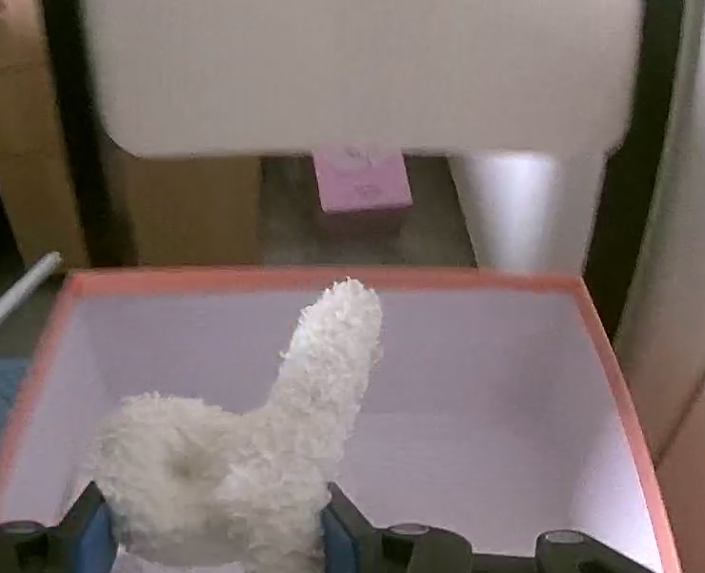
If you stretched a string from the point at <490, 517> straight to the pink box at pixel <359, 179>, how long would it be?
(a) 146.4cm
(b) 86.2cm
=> (b)
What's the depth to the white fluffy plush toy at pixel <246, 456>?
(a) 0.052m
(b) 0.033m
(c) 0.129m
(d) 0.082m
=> (c)
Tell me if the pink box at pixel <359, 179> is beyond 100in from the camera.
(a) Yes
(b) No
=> (b)
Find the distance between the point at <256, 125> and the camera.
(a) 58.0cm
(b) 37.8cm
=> (b)
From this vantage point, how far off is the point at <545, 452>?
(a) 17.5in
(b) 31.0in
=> (a)
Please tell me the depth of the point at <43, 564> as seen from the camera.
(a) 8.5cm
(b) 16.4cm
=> (a)
